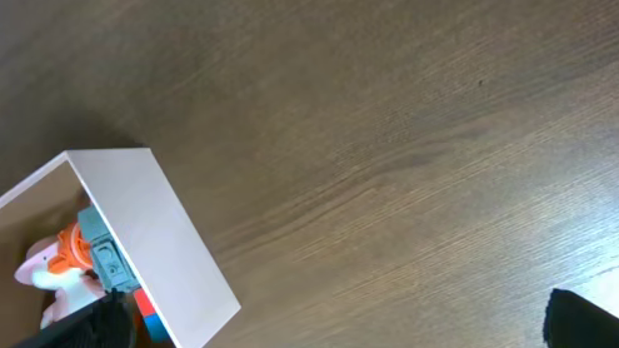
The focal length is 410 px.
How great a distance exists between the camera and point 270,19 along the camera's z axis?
37.9 cm

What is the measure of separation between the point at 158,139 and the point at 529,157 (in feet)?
1.144

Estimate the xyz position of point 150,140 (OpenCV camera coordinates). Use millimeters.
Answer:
(-160, -34, 417)

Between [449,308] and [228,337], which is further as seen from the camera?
[228,337]

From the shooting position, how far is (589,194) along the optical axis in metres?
0.326

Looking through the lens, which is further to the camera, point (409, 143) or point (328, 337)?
point (328, 337)

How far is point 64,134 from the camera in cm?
44.0

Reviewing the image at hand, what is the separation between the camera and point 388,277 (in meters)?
0.371

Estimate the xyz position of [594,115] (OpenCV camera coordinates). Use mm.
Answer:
(236, -48, 321)

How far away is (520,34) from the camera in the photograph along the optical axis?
0.330 meters

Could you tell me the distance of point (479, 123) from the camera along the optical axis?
0.343 m

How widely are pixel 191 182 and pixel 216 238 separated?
0.061 metres

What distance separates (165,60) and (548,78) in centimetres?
35.3

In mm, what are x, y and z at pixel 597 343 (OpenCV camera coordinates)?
(54, 32, 73)

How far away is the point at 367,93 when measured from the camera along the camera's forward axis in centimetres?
36.3

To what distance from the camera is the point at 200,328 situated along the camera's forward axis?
34.2 cm

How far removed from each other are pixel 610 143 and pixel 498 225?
0.370 ft

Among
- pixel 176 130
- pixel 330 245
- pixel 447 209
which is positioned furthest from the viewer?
pixel 176 130

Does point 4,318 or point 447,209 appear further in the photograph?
point 4,318

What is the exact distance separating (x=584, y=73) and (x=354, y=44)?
0.194m

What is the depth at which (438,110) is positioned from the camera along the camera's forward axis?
1.147 ft

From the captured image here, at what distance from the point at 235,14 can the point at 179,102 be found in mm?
101

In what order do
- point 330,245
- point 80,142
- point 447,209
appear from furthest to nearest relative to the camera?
point 80,142
point 330,245
point 447,209
